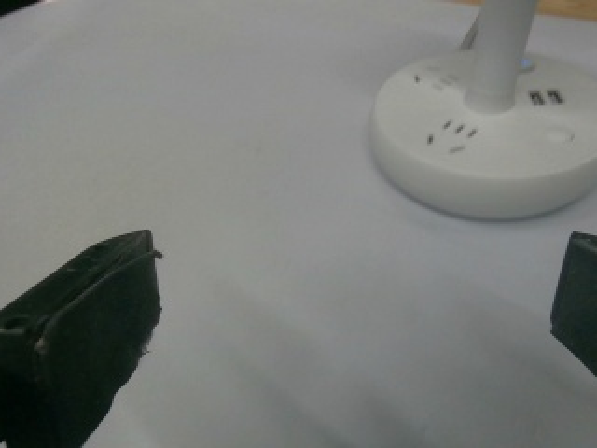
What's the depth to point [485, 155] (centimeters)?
Approximately 17.4 centimeters
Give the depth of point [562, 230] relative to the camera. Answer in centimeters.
Approximately 17.7 centimeters
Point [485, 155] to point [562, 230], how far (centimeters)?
Approximately 4.9 centimeters
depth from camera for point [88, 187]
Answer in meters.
Approximately 0.248 meters
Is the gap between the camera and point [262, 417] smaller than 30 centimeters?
Yes
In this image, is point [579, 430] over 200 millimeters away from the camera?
No
